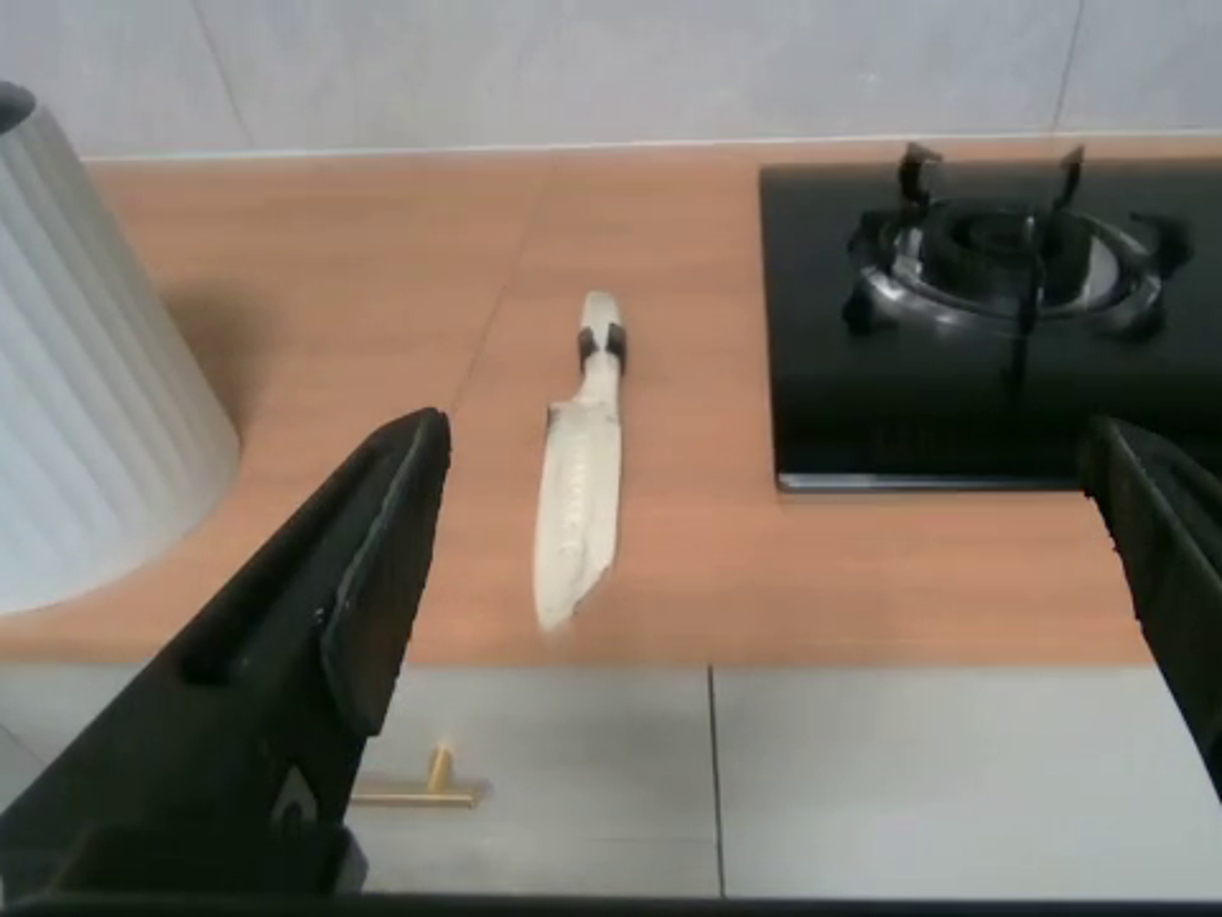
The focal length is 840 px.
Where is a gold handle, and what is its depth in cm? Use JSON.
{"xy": [439, 798], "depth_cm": 47.4}
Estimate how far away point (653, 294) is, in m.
0.549
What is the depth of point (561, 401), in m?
0.472
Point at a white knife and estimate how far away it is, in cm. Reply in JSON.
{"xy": [579, 492], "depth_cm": 40.3}
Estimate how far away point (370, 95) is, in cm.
77.9
